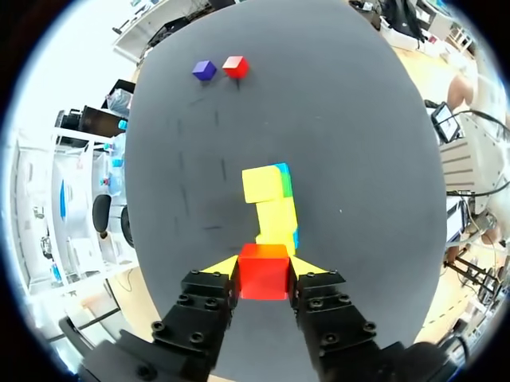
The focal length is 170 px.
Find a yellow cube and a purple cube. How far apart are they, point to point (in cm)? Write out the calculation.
Yellow cube: at (263, 186), depth: about 14.5 cm
Purple cube: at (204, 71), depth: about 23.3 cm
Offset in the image plane: about 24.5 cm
Depth offset = 23.3 - 14.5 = 8.8 cm
Total distance = sqrt(offset in the image plane^2 + depth offset^2) = sqrt(24.5^2 + 8.8^2) = 26.0 cm
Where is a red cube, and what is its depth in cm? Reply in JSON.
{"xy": [236, 64], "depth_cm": 21.3}
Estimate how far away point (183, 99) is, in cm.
27.5
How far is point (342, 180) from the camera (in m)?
0.211
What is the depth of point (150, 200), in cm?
29.6
